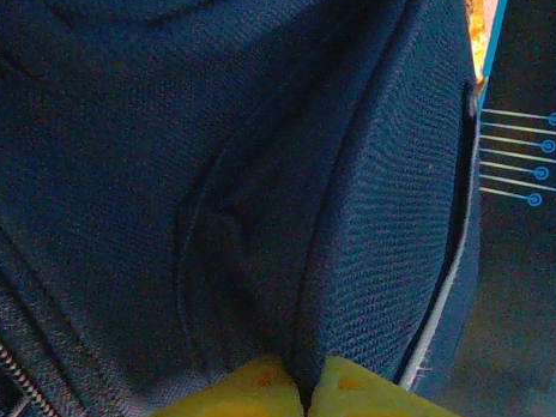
Prompt: Guess how far point (102, 61) is from the lens. I need it in centimetres. Leave out the unit.
Response: 7.6

Prompt: How far away does point (22, 41) sit from the point where this was shot? I need it in centimetres. Leave out the unit.
Response: 6.9

Prompt: How much farther off is point (523, 41) than point (49, 162)? I need it in centimetres. Leave out the unit.
Response: 55.1

Prompt: How far into the scene is point (488, 146), counting from the camera? I need it in centimetres. Leave out the unit.
Response: 65.8

